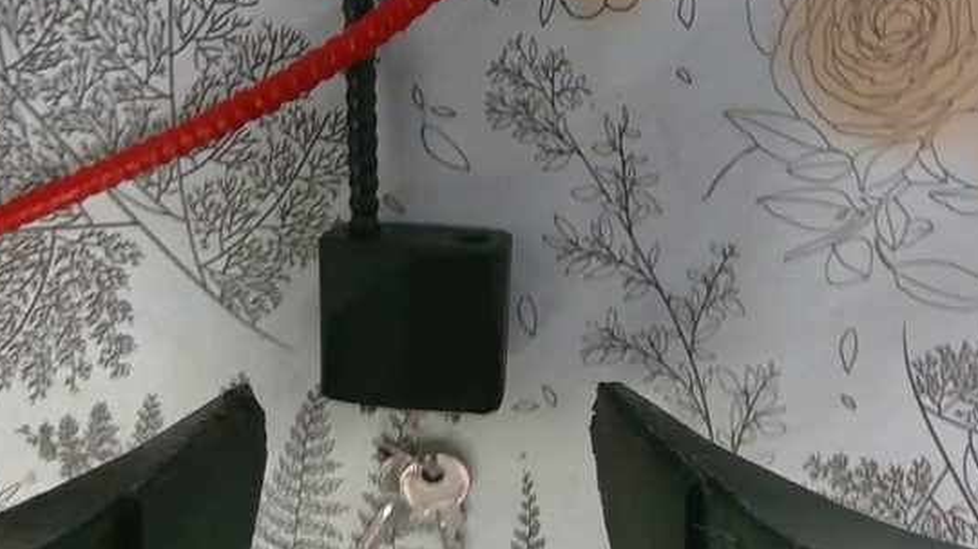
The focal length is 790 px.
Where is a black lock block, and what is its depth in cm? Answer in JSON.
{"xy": [410, 281], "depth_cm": 13.3}
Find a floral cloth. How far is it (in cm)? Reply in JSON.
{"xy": [794, 84], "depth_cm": 13.6}
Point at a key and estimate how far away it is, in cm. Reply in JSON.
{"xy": [437, 477], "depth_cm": 16.7}
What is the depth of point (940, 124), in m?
0.136
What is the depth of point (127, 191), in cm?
15.1
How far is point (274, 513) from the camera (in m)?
0.173
